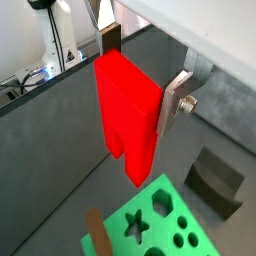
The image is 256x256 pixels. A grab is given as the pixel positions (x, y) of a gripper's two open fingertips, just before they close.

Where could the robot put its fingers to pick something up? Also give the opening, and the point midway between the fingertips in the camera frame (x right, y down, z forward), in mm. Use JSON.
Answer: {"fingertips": [[197, 196], [206, 177]], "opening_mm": 55, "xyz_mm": [202, 113, 407]}

